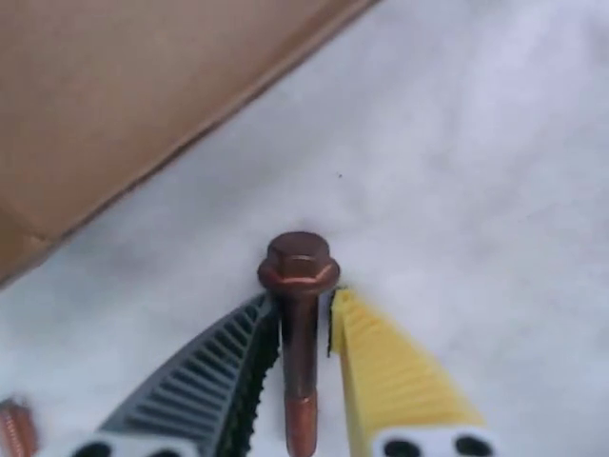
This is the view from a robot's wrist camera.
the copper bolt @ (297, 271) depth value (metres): 0.109
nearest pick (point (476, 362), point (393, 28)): point (393, 28)
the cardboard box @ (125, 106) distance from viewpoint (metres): 0.109
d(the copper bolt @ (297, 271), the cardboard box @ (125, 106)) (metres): 0.061
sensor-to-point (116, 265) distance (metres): 0.127
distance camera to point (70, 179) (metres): 0.117
